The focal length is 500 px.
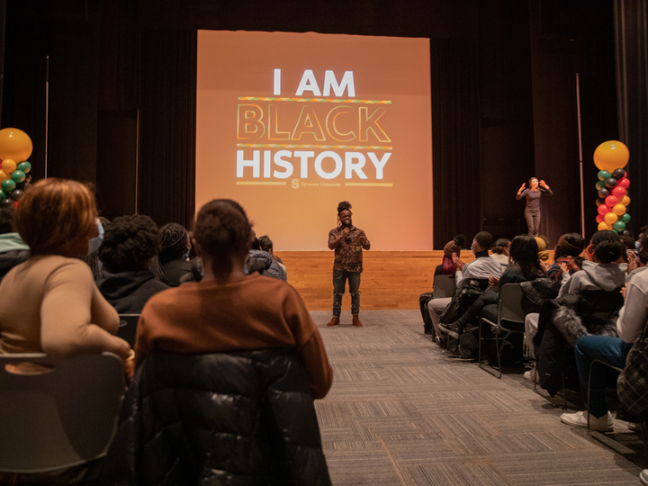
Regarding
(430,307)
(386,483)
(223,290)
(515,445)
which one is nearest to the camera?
(223,290)

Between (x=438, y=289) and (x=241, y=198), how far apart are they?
5099mm

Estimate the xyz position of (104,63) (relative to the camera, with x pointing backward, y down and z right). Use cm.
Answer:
(-911, -322, -393)

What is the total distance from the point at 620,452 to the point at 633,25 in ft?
22.2

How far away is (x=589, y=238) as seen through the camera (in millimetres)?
9016

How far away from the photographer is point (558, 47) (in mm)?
9058

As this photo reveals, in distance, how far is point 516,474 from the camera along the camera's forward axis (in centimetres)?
202

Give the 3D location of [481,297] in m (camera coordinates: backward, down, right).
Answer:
(-3.83, 0.42, 1.21)

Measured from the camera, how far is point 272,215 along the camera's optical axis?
8983 millimetres

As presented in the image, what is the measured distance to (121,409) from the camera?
109 cm

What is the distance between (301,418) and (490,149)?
9.73 metres

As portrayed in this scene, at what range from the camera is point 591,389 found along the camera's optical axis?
2.44 m

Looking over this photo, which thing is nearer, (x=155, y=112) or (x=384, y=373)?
(x=384, y=373)

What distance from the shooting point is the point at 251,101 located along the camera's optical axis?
9030 millimetres

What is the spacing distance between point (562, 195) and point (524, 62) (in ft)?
8.97

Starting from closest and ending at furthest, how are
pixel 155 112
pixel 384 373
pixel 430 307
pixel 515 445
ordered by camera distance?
pixel 515 445, pixel 384 373, pixel 430 307, pixel 155 112

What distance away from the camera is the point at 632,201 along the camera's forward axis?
7.14 metres

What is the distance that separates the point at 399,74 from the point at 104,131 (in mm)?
5530

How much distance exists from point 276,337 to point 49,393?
515 millimetres

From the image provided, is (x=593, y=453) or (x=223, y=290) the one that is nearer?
(x=223, y=290)

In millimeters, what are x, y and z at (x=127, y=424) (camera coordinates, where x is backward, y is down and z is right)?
(-1063, 380, -412)

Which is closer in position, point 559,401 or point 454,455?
point 454,455

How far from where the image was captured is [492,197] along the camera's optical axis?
9.92 metres
